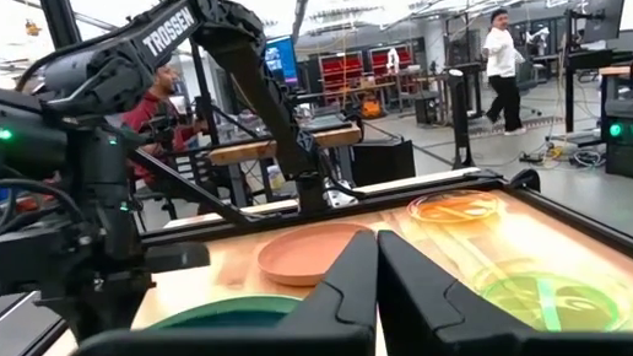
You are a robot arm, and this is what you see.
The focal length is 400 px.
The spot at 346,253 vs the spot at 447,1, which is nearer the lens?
The spot at 346,253.
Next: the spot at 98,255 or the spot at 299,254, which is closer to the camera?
The spot at 98,255.
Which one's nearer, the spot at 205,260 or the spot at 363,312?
The spot at 363,312.
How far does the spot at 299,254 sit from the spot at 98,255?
About 36.2 cm.
